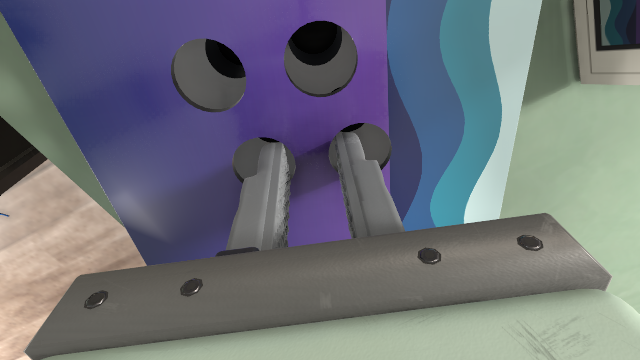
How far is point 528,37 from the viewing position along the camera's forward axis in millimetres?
136

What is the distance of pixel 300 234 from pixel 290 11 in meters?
0.11

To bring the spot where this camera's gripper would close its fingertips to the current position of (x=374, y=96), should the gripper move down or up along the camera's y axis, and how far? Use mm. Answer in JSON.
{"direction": "up", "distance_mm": 24}

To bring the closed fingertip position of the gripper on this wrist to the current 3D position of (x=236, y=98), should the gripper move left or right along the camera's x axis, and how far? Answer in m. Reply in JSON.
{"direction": "left", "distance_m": 0.046}

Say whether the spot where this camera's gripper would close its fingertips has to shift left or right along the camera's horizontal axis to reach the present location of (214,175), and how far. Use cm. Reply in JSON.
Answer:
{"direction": "left", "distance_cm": 4.7}

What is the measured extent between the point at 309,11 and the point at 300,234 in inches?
4.33

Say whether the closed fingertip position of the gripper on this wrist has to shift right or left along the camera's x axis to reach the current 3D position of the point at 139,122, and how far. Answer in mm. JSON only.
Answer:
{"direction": "left", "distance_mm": 74}

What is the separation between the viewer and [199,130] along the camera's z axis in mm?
150

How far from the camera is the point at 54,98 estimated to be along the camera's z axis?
0.14 metres

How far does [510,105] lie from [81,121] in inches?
7.38

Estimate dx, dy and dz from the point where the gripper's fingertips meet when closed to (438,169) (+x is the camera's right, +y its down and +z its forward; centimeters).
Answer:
(6.2, 0.6, 0.4)

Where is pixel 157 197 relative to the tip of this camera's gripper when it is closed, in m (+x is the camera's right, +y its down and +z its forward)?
(-0.076, 0.020, 0.005)

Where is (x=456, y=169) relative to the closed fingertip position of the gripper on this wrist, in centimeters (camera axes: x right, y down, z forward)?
(7.1, 0.6, 0.4)

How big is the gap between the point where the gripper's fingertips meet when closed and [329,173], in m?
0.01

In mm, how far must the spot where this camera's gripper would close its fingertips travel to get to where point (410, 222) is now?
67

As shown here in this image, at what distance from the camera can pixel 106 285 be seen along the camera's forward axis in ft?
0.25

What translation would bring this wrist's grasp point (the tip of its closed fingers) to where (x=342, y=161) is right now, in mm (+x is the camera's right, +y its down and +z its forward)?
(13, 4, -29)

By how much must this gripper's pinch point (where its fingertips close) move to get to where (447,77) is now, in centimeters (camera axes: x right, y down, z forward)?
(5.8, -3.2, -2.0)

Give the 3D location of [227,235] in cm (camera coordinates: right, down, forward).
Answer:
(-5.0, 3.0, 18.3)

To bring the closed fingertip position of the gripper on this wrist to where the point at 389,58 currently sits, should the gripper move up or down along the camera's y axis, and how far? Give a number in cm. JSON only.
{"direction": "up", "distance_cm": 3.8}
